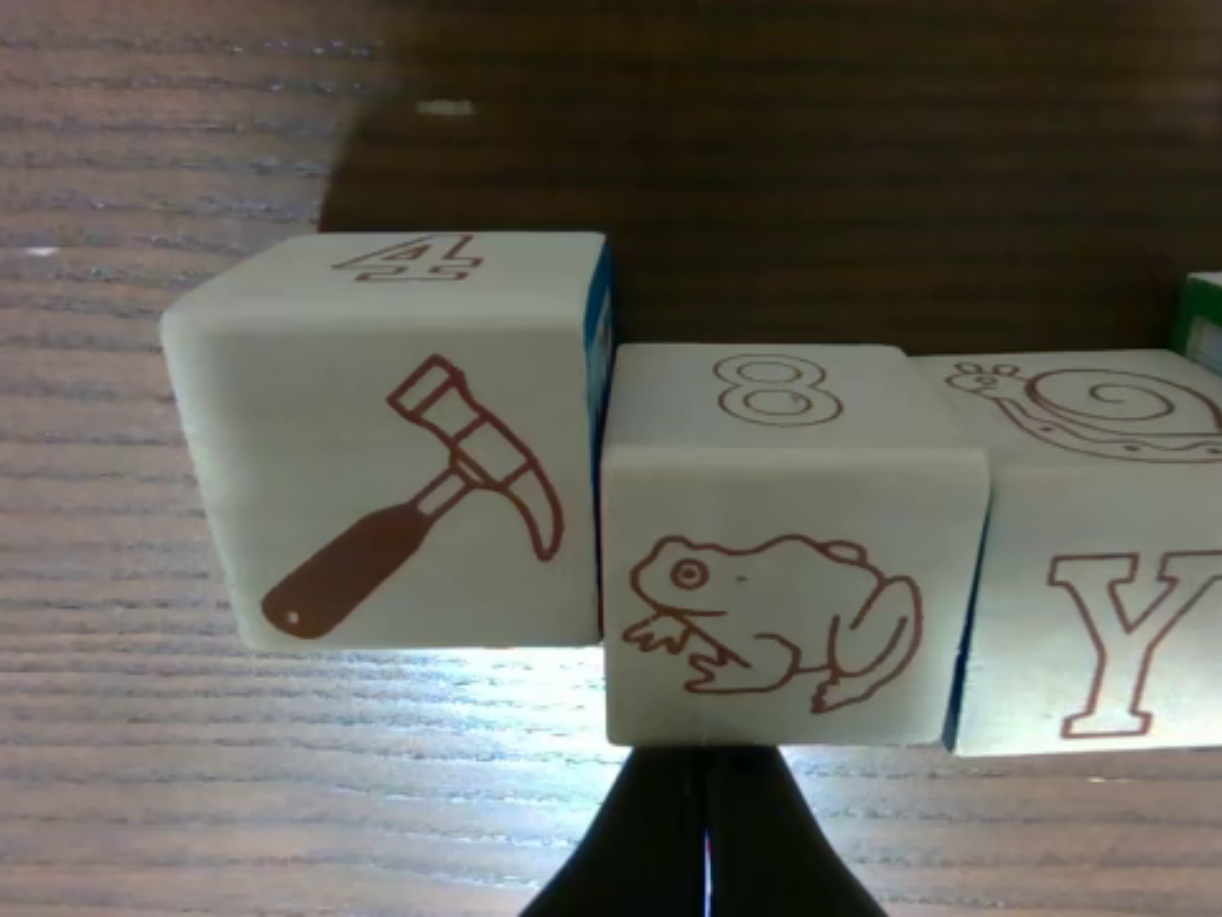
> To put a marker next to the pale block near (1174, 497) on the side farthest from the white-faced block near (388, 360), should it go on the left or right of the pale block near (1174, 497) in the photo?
right
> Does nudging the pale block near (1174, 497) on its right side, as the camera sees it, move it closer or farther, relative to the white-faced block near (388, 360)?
closer
